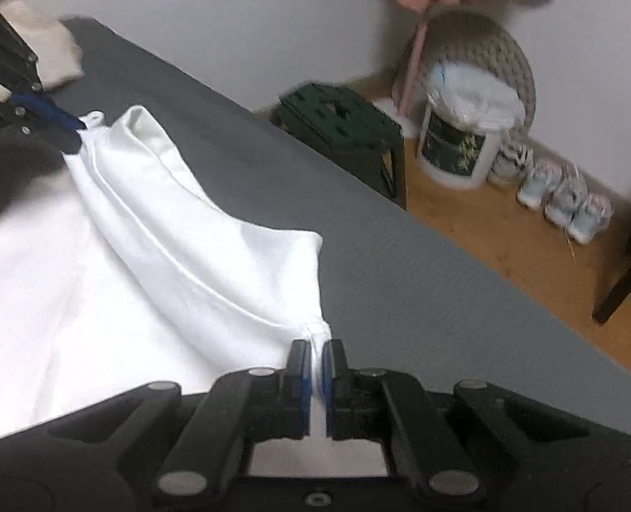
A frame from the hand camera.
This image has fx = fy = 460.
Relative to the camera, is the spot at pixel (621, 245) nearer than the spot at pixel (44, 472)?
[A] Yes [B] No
[B]
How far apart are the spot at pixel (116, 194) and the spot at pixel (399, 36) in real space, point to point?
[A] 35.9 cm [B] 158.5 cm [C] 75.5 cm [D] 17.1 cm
[B]
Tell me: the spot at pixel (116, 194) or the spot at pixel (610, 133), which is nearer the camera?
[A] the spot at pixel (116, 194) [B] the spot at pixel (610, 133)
[A]
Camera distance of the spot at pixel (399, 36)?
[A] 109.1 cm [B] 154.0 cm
[B]
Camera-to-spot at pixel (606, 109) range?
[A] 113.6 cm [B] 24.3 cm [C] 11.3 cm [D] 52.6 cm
[A]
